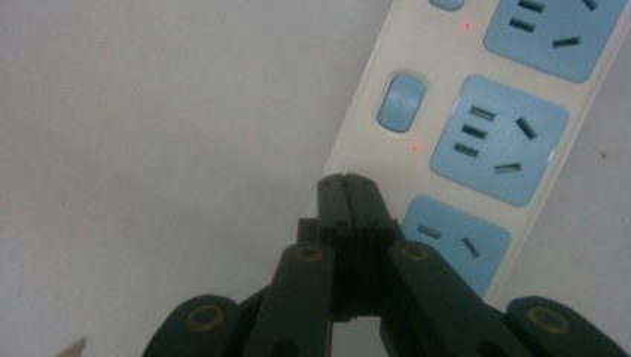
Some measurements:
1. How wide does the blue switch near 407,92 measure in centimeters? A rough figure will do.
roughly 1 centimeter
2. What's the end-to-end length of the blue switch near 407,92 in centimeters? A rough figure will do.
roughly 2 centimeters
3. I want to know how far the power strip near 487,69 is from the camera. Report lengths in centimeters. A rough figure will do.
roughly 10 centimeters
